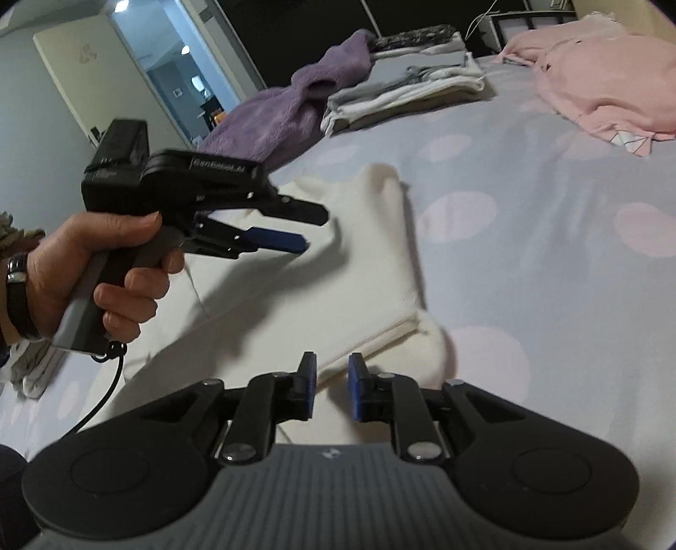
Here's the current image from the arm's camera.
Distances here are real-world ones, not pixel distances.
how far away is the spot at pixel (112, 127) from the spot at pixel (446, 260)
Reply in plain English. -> The real-world distance between the spot at pixel (446, 260) and the spot at pixel (112, 127) is approximately 27.9 cm.
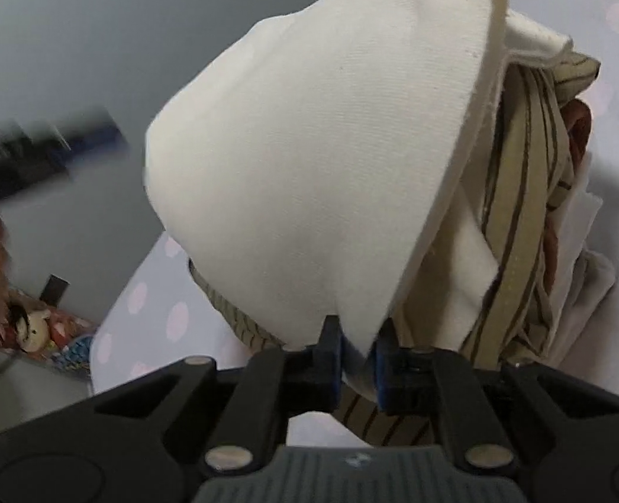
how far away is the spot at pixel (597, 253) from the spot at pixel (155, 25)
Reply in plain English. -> The real-world distance between the spot at pixel (155, 25) and the spot at pixel (597, 253) is approximately 130.5 cm.
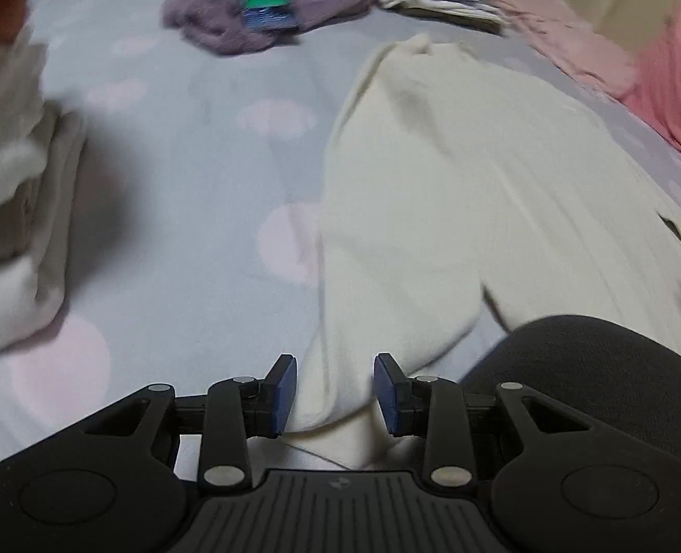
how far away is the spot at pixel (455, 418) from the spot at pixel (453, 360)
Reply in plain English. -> The real-world distance between the spot at pixel (453, 360) and the spot at pixel (455, 418) is approximately 14.1 cm.
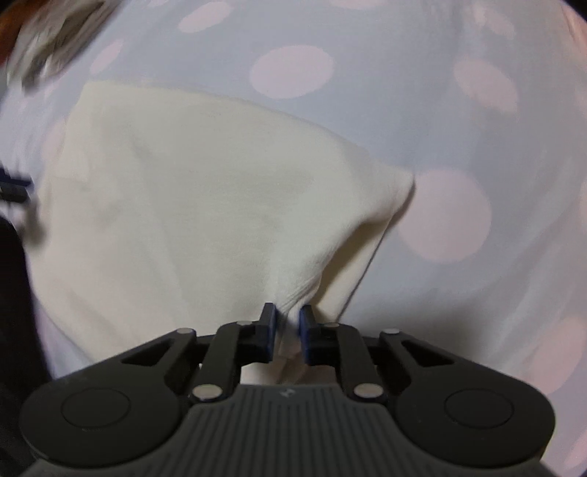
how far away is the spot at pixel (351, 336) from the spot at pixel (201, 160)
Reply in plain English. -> The real-world distance between the spot at pixel (201, 160) and the spot at pixel (351, 336) is approximately 14.1 cm.
